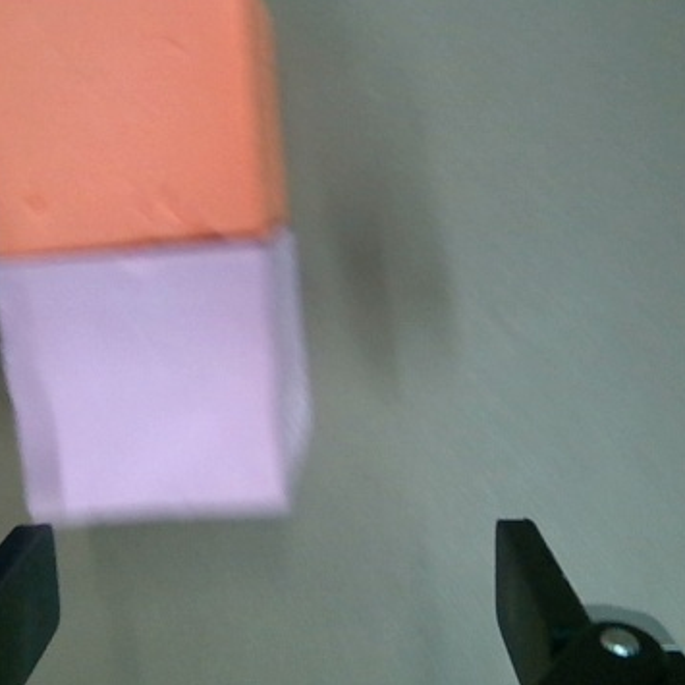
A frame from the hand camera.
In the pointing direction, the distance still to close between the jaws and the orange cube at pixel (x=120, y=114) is 5 millimeters.
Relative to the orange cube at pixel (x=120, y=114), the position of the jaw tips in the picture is lower.
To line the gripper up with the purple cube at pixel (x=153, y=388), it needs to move 27 millimeters to the left.
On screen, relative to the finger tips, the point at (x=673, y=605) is lower.
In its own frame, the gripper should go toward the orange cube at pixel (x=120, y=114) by 33 millimeters to the left and 91 millimeters up.
